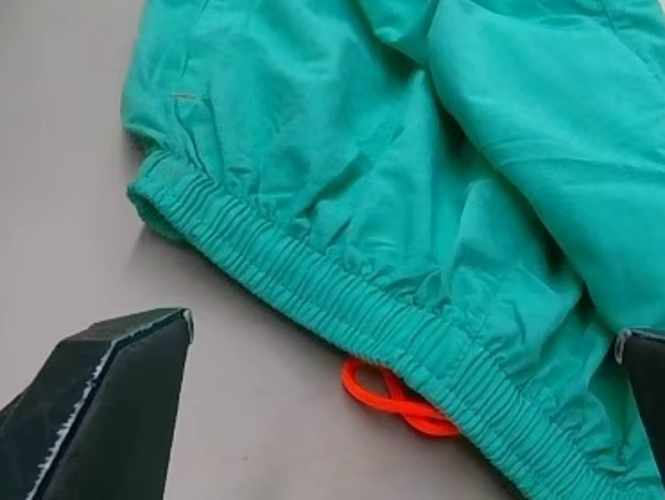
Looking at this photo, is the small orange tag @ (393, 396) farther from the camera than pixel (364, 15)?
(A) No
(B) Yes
(A) No

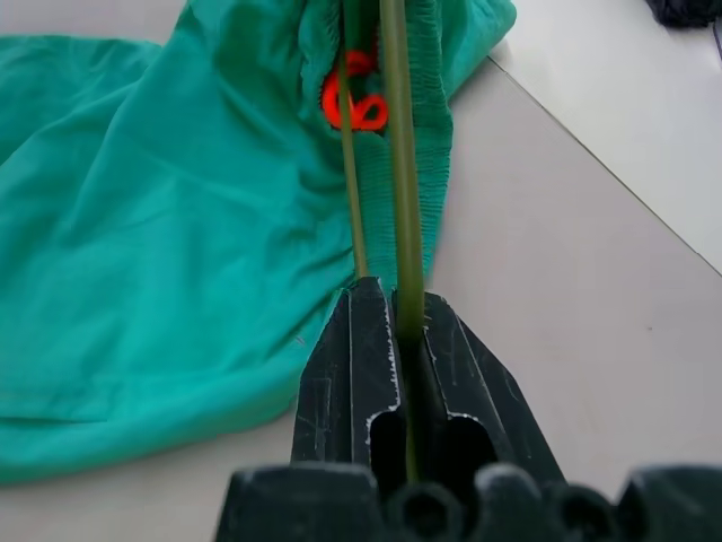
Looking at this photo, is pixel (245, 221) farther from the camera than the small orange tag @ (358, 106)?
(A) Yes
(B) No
(A) Yes

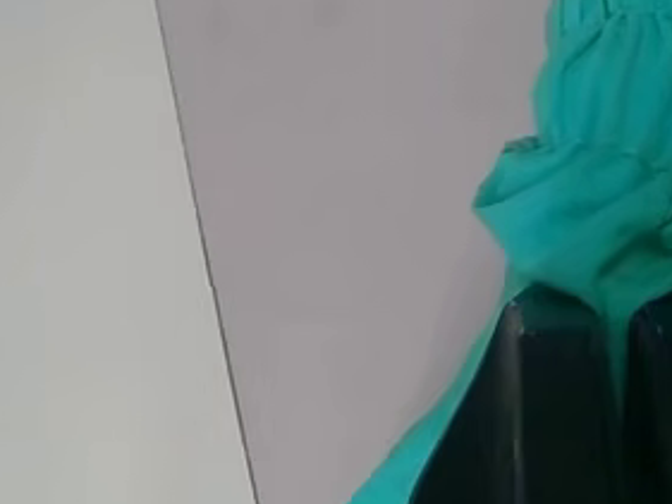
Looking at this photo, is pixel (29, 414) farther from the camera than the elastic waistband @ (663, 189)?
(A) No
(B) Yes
(B) Yes

